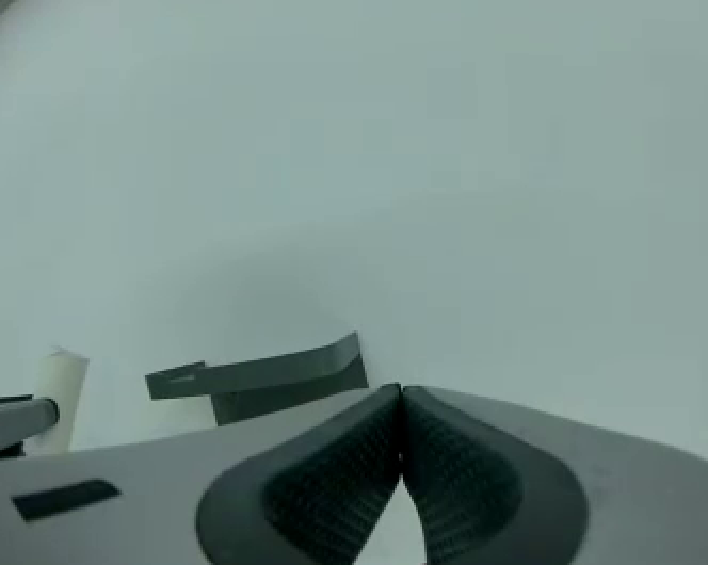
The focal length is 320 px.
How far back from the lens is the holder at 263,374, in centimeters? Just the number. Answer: 23.6
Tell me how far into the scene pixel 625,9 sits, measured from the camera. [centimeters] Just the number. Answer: 27.1
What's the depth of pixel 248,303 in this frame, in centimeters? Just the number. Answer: 34.2
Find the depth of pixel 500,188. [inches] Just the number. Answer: 11.8
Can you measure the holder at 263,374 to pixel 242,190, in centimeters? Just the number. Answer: 21.5
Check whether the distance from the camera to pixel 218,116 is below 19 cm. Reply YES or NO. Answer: NO
